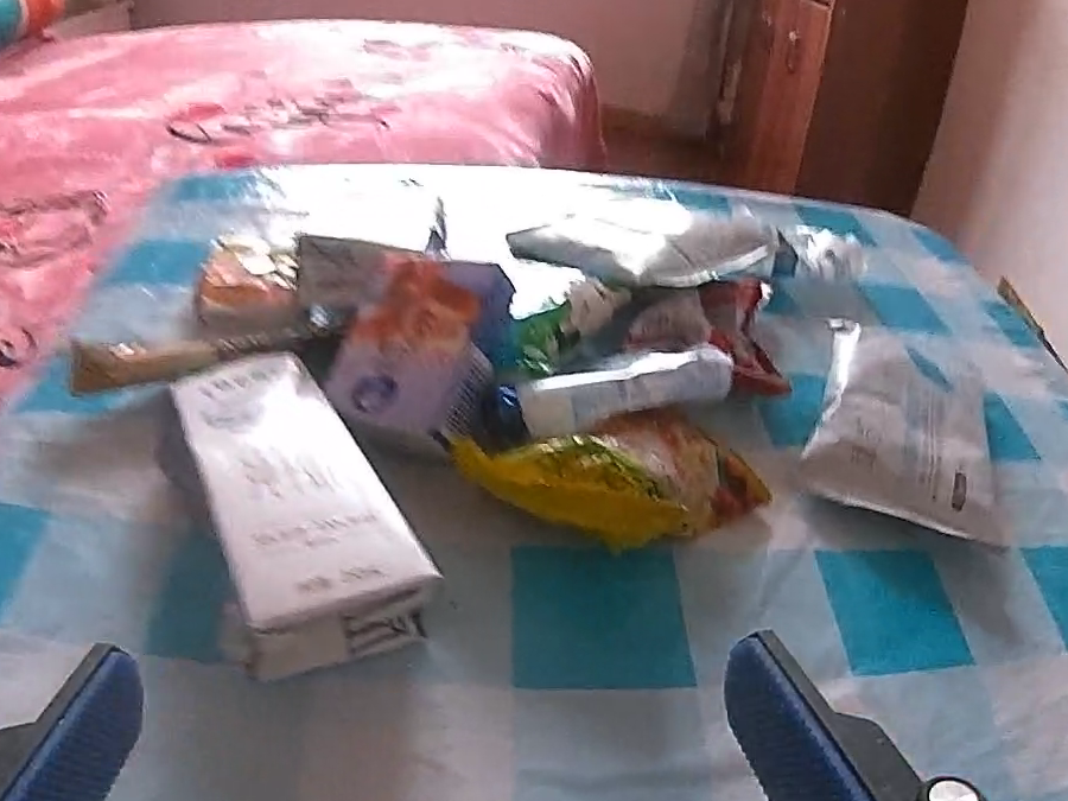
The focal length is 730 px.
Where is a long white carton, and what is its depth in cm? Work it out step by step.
Pixel: (302, 512)
Endpoints: (215, 535), (384, 485)
Size in the image = √((384 - 215)² + (535 - 485)²) = 176 px
Actual size ≈ 5.4 cm
Distance from the camera = focal length · actual size / size in the image = 730 · 5.4 / 176 = 22.4 cm
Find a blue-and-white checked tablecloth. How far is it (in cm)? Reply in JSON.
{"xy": [598, 618], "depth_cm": 22.1}
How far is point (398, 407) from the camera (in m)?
0.249
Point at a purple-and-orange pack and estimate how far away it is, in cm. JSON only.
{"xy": [408, 357], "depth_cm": 25.5}
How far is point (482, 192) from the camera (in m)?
0.469
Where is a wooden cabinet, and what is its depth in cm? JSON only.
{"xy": [847, 49], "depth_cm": 116.3}
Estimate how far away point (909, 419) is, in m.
0.267
